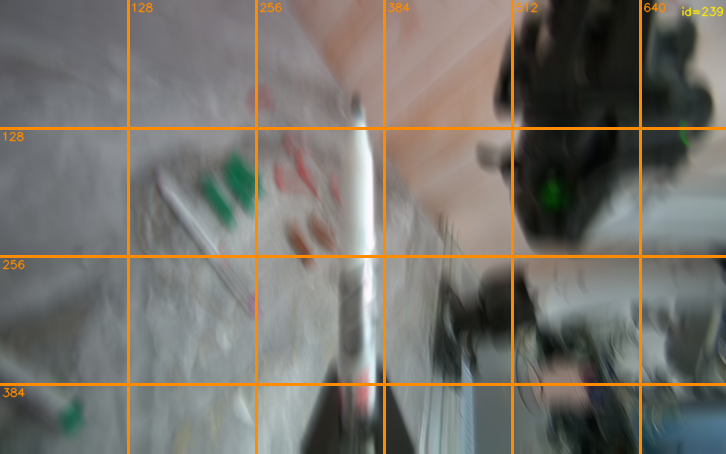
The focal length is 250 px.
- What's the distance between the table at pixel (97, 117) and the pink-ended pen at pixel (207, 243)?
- 4.6 inches
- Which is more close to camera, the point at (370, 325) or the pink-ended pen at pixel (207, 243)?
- the point at (370, 325)
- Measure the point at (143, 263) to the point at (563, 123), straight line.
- 12.5 inches
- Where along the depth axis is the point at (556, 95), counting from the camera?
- 6.6 inches
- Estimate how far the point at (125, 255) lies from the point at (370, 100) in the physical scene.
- 22.6 inches
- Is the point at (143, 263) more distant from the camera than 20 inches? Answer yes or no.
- no
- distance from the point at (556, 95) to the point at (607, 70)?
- 1.0 inches
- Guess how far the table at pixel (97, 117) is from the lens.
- 7.6 inches
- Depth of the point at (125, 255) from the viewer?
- 6.8 inches
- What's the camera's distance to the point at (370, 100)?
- 24.2 inches
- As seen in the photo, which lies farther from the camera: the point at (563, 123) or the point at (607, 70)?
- the point at (563, 123)
